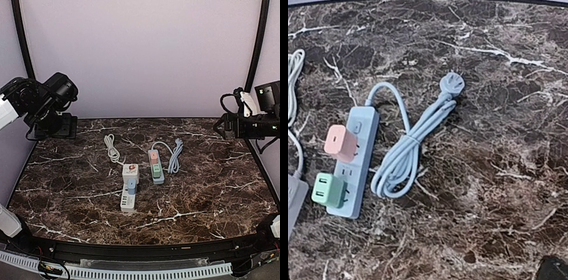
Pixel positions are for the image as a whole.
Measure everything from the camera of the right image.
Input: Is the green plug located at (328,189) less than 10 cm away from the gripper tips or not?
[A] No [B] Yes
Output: [A] No
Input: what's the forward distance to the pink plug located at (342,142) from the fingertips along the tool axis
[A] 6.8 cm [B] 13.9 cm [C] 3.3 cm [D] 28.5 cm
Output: [D] 28.5 cm
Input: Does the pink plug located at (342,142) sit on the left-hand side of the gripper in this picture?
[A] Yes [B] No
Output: [A] Yes
